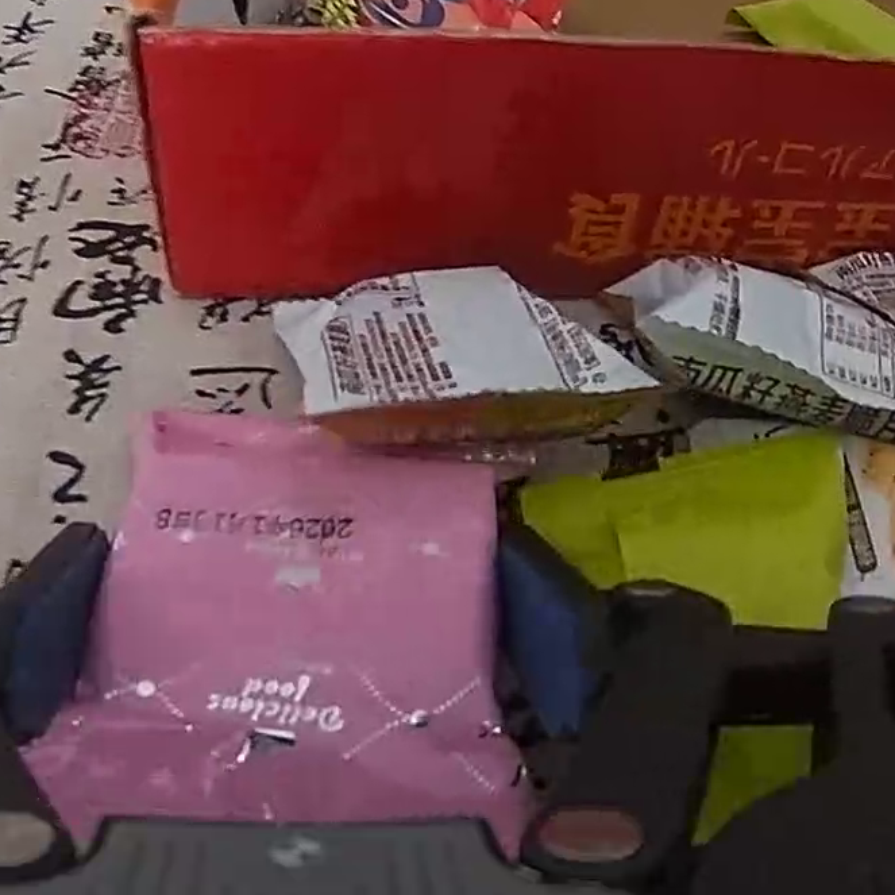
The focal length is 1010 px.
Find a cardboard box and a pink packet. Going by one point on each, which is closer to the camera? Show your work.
Cardboard box: at (316, 158), depth ≈ 20.0 cm
Pink packet: at (293, 633), depth ≈ 12.5 cm
Comparison: 12.5 < 20.0
Closer: pink packet
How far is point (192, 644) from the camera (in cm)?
12.4
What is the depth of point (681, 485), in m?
0.15
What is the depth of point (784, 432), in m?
0.16
